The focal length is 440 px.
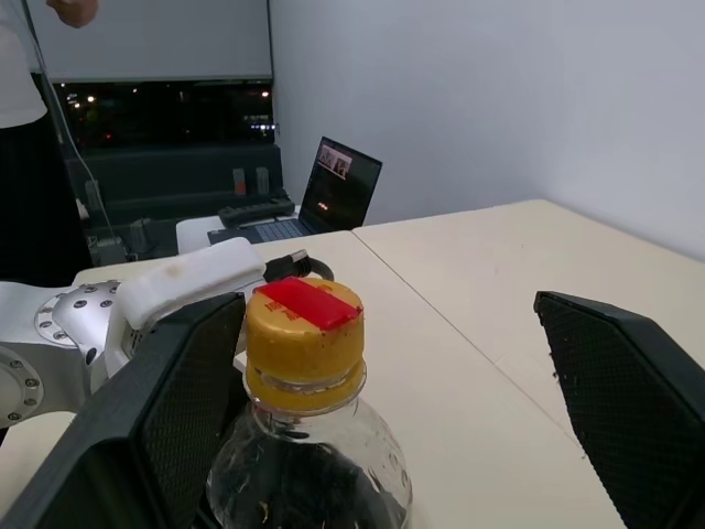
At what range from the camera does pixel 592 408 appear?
8.1 cm

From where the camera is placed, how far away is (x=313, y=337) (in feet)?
0.29

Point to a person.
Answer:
(23, 67)

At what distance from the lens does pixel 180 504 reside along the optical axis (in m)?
0.07

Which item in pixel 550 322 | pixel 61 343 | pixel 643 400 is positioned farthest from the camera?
pixel 61 343

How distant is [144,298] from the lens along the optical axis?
118 mm

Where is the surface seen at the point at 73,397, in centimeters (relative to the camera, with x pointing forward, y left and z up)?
(21.1, 13.5, -6.7)

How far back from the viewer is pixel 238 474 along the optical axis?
0.384 ft

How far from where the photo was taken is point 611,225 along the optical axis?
75.6 cm

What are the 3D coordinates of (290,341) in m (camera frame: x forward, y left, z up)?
(0.090, 0.012, -0.017)

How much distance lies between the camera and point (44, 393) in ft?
0.69

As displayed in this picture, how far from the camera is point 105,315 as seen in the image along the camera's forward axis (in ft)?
0.68

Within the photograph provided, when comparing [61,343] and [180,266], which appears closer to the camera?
[180,266]

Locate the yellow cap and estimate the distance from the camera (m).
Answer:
(305,331), 0.090 m

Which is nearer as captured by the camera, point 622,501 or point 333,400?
point 622,501

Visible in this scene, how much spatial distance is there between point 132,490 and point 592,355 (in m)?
0.08

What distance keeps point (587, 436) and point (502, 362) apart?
14.21 inches

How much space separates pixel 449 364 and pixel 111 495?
1.285 ft

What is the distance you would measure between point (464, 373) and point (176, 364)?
0.38 meters
